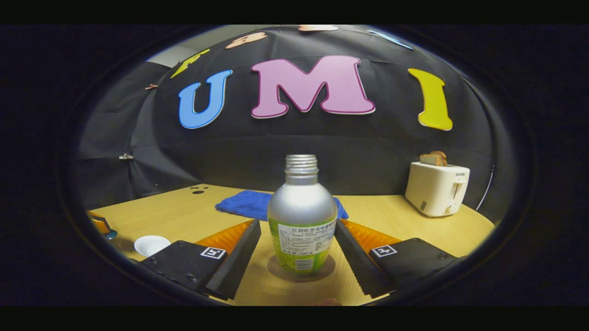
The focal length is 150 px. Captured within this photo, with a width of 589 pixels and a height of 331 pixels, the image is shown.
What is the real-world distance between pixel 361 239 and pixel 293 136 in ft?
1.366

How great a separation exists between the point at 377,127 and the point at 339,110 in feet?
0.419

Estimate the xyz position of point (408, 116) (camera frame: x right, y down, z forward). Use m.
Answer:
(0.371, -0.228, 0.326)

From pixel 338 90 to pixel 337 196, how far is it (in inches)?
15.06

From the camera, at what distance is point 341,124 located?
405mm

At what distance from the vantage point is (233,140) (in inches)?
20.15

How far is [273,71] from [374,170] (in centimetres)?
49.3

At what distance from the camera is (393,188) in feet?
1.427

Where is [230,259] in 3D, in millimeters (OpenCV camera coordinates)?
(-36, 54, 74)

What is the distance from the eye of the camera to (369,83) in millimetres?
323

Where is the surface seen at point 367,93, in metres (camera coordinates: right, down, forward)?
(0.229, -0.295, 0.340)

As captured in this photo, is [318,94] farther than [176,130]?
No

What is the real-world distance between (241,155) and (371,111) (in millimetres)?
469

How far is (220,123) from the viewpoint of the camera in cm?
49.6

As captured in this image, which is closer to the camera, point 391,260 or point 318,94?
point 391,260

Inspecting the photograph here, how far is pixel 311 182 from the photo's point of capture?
0.132 metres

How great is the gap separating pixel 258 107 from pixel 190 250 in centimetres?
49.1

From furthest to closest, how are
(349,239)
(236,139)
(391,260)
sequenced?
(236,139) → (349,239) → (391,260)

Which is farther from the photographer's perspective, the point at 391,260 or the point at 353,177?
the point at 353,177

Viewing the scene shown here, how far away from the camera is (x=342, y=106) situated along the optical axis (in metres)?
0.380

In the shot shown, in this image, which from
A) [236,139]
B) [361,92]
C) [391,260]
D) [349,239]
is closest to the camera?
[391,260]

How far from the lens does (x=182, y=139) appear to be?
0.579 m

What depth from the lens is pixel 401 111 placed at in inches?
12.98
